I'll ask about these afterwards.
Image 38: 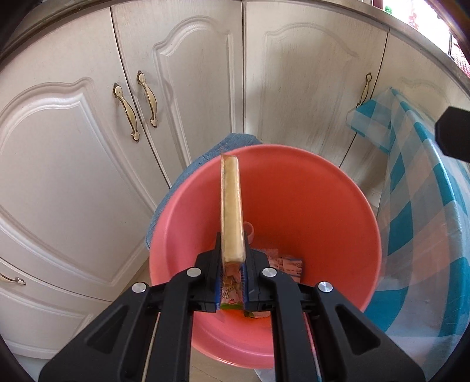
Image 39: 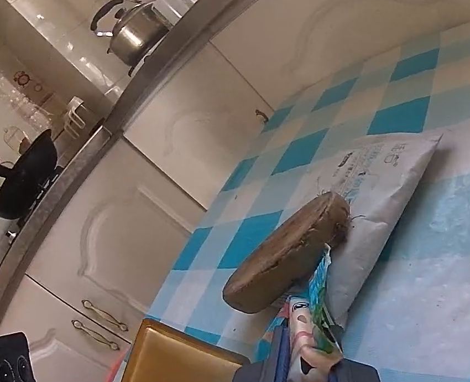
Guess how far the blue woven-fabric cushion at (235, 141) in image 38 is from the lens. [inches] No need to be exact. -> 10 inches
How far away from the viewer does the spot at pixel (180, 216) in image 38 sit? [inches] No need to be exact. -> 6 inches
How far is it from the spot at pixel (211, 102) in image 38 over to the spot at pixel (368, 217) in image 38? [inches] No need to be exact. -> 19 inches
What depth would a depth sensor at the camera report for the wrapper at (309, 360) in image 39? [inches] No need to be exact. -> 4 inches
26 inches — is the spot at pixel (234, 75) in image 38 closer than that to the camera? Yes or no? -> Yes
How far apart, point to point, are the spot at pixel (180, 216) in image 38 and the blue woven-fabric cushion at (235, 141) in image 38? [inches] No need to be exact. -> 6 inches
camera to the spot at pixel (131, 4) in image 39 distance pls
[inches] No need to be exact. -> 34 inches
